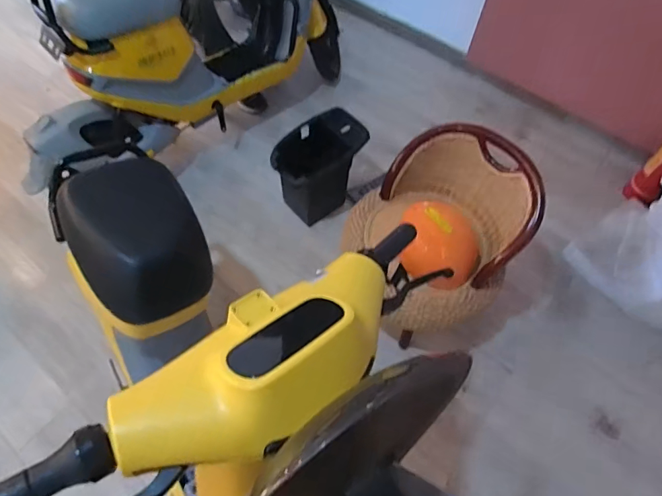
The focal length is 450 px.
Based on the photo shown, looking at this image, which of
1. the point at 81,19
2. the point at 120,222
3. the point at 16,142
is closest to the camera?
the point at 120,222

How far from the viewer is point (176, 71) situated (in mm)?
1551

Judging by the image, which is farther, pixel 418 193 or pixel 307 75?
pixel 307 75

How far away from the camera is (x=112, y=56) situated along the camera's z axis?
136.5 cm

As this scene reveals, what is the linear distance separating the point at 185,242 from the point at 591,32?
1.65 m

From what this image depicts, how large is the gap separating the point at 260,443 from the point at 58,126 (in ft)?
4.64

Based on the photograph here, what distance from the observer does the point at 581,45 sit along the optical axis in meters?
1.73

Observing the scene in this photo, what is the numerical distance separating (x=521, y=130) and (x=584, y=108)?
0.909 feet

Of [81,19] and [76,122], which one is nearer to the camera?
[81,19]

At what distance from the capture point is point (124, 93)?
147.0 cm

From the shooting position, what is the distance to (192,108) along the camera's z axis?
1679 millimetres

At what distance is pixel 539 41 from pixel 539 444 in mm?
1504

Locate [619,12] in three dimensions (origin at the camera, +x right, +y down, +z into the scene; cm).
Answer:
(98.9, -81.1, 159.3)

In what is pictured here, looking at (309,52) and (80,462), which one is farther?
(309,52)

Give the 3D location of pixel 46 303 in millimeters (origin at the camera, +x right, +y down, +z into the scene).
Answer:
(-961, 187, 1497)

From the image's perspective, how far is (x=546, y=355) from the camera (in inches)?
61.40

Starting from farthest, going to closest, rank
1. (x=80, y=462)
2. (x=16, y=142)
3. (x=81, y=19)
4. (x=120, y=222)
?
1. (x=16, y=142)
2. (x=81, y=19)
3. (x=120, y=222)
4. (x=80, y=462)

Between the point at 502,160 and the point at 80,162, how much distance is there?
1.08m

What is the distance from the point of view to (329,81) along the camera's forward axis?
2.12m

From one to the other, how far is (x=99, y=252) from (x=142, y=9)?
0.97 m

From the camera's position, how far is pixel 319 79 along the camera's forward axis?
208.7cm

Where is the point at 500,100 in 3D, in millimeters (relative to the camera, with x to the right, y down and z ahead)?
(763, -668, 2077)

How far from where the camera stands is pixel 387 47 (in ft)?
7.36
